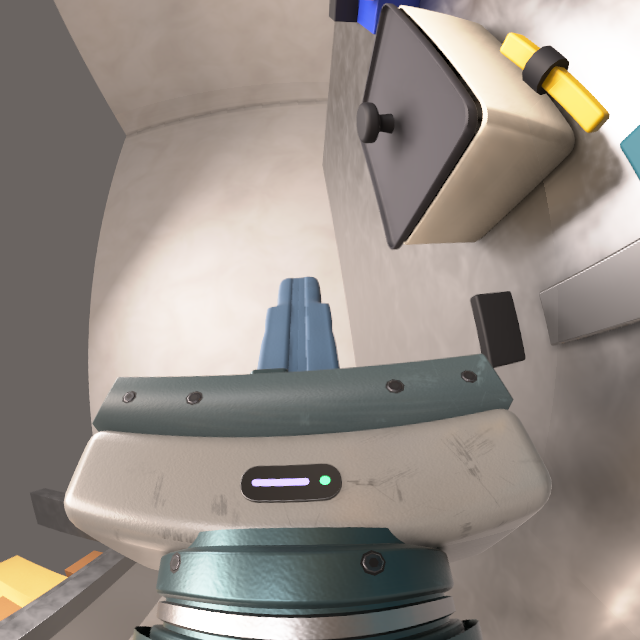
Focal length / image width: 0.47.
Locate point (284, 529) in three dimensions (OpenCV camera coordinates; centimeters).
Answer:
(-0.5, 3.2, 3.9)

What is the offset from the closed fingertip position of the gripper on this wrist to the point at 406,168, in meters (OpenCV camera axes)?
(0.080, -0.108, 0.053)

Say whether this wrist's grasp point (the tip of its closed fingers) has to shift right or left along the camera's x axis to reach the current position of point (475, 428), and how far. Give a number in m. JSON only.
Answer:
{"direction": "right", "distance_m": 0.045}

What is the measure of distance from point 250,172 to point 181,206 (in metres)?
0.635

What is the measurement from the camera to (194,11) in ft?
4.341

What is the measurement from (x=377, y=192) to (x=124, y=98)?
10.624 feet

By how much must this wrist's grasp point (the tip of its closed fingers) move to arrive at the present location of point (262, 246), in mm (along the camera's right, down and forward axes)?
(-404, -516, 1953)

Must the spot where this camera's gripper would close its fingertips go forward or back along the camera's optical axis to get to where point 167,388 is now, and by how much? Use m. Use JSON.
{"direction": "back", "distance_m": 0.089}

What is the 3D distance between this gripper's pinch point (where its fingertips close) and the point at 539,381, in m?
0.197

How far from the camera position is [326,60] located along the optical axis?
80.89 inches

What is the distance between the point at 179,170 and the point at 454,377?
2.874 meters

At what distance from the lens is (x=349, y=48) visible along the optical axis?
0.511 m

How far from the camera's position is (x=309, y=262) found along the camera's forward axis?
2102 millimetres

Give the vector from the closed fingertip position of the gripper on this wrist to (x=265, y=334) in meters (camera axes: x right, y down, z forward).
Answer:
(-0.010, 0.020, -0.048)

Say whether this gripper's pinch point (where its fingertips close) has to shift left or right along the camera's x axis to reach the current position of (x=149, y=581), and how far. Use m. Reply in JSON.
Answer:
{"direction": "left", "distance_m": 0.624}

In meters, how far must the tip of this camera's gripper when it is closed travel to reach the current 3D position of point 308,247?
2.032

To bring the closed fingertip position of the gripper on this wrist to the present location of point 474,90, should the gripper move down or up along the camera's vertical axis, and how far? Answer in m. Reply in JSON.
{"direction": "up", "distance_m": 0.105}

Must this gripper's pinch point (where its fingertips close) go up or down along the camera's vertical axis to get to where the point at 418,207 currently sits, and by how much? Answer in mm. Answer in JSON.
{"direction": "up", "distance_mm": 66}

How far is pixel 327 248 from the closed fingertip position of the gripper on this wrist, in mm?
2035

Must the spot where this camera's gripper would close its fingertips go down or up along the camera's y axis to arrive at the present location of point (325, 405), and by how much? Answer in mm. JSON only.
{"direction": "down", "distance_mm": 34}
